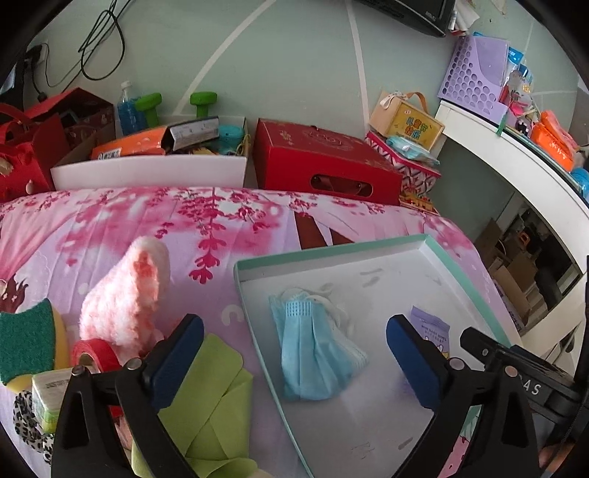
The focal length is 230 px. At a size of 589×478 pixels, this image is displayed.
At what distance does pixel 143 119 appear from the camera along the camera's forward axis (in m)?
0.42

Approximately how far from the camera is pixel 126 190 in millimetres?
269

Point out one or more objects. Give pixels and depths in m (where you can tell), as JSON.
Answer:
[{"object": "red tape roll", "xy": [92, 357]}, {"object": "red box", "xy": [324, 162], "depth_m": 0.418}, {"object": "purple baby wipes pack", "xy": [431, 327], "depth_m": 0.201}, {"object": "blue face mask", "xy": [313, 349], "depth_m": 0.147}, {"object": "green cloth", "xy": [210, 405], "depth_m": 0.125}, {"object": "white desk", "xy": [515, 177]}]

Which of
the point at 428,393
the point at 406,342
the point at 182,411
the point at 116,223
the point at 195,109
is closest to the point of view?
the point at 428,393

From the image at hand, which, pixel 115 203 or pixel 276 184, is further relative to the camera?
pixel 276 184

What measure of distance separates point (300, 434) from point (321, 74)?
2.374ft

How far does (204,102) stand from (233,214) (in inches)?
14.86

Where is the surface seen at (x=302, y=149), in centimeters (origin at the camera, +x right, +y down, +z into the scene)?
(1.7, -19.8, 40.1)

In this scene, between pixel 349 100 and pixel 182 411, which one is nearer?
pixel 182 411

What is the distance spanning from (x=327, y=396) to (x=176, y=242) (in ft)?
0.69

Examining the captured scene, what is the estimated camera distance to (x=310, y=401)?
14.7 cm

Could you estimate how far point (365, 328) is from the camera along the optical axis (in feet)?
0.67

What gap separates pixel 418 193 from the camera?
59.9cm

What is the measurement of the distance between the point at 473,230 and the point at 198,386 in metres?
1.68

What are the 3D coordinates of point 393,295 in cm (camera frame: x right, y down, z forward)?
(11.6, 5.0, 24.2)

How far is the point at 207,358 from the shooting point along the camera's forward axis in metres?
0.15

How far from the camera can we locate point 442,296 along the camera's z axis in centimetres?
25.8

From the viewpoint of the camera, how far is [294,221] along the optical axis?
299 millimetres
